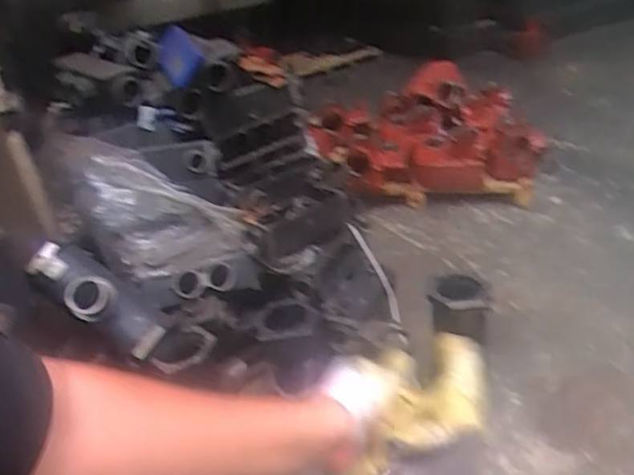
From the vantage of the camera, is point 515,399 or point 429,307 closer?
point 515,399

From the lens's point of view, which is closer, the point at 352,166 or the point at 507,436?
the point at 507,436

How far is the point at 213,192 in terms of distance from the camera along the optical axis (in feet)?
6.005

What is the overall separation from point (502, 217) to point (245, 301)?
4.728ft

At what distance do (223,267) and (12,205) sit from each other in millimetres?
604

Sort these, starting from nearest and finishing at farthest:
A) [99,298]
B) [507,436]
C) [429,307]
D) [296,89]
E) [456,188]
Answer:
[99,298] < [507,436] < [296,89] < [429,307] < [456,188]

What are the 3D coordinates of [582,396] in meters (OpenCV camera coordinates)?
(0.809, 0.486, 1.889)

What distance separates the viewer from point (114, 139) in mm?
1809

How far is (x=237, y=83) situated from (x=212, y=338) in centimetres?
69.8

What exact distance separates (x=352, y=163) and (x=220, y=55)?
1.091 meters

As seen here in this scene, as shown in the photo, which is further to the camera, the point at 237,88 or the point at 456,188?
the point at 456,188

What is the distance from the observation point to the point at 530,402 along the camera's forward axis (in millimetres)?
1904

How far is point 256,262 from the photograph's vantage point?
1.897 m

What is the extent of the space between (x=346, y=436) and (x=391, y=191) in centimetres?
229.9

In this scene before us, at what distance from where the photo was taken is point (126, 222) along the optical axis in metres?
1.725

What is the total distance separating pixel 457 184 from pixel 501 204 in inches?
9.13

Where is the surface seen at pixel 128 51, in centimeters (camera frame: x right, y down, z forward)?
(-54.8, -54.1, 180.1)

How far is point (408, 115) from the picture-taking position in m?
2.872

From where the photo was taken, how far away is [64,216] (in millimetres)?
1874

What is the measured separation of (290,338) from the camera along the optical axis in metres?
1.647

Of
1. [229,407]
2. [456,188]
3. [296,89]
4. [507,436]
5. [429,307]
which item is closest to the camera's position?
[229,407]

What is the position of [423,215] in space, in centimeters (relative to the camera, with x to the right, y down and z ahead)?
(46.8, -9.7, 272.5)

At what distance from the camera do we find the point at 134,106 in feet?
5.789
